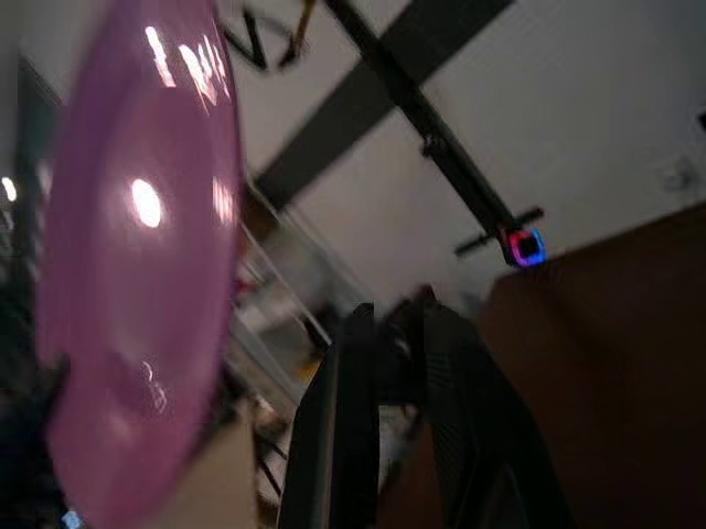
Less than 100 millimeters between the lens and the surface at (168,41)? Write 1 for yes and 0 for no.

0

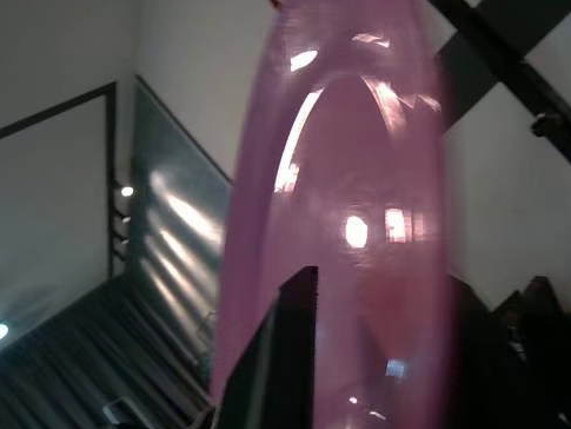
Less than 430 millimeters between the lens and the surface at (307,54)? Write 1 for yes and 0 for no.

1

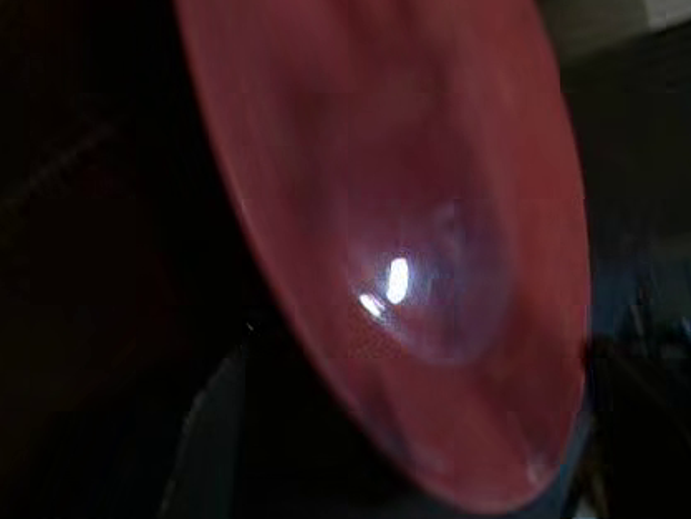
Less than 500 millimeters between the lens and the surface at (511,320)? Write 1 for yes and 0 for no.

1

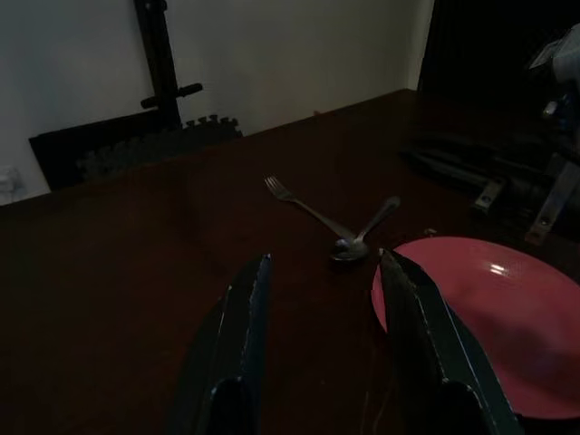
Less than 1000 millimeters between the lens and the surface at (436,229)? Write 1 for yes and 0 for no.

1

